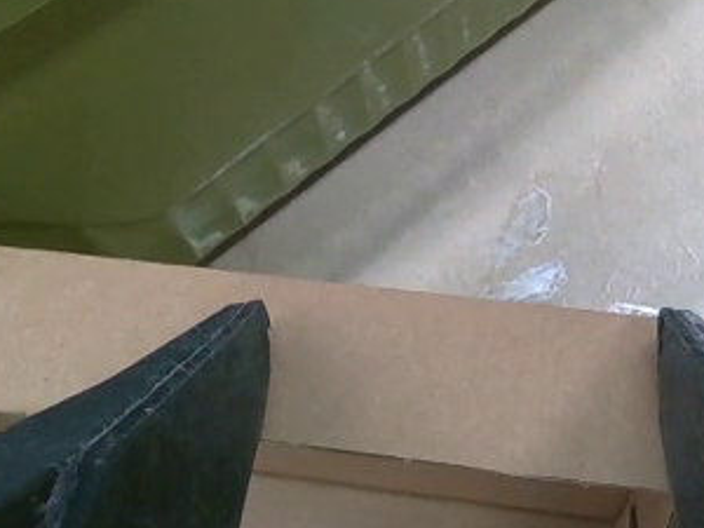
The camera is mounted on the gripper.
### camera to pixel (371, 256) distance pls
Roughly 0.305 meters from the viewpoint.

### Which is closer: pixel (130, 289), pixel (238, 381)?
Pixel (238, 381), by the look of it.

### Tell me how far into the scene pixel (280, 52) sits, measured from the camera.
Its depth is about 0.230 meters.

